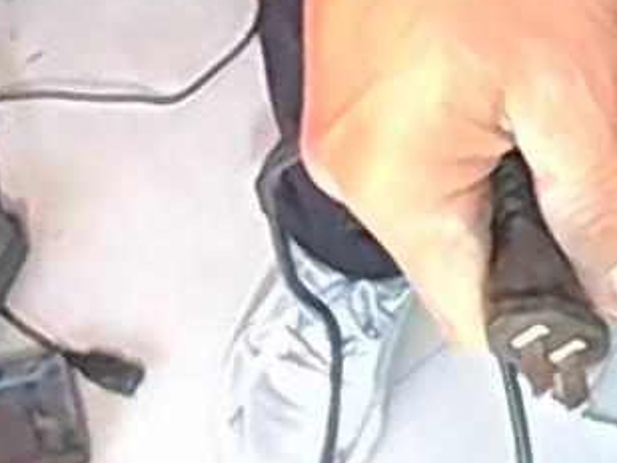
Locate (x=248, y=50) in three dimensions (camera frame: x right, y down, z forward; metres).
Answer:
(-0.048, -0.144, 1.229)

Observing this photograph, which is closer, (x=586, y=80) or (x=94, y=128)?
(x=586, y=80)

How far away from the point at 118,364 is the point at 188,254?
100 mm

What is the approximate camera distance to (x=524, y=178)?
1.194 ft

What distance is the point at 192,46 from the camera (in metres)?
1.220

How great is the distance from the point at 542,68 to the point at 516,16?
0.041 ft

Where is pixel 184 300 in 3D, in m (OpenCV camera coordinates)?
(-0.091, 0.050, 1.122)

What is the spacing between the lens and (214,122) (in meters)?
1.189

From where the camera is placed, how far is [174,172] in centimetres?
116.8

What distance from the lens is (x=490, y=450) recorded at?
1.110 m

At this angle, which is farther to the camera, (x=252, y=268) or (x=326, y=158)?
(x=252, y=268)

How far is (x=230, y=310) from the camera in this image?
1119mm

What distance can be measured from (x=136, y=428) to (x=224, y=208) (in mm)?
183

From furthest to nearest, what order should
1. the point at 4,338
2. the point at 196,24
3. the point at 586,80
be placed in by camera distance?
the point at 196,24 > the point at 4,338 > the point at 586,80

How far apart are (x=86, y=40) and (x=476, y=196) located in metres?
0.907

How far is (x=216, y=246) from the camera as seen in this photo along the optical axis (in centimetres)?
114.0

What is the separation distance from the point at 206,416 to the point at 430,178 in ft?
2.496

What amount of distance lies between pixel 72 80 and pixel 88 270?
16.6 cm

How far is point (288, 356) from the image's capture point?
1038mm

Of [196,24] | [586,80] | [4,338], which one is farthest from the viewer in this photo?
[196,24]

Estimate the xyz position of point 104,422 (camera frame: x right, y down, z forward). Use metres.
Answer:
(-0.143, 0.134, 1.073)

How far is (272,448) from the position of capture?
1035 mm
